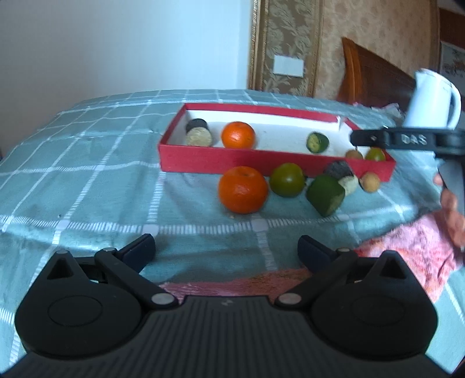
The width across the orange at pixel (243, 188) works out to 4 centimetres.
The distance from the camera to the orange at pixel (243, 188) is 17 centimetres.
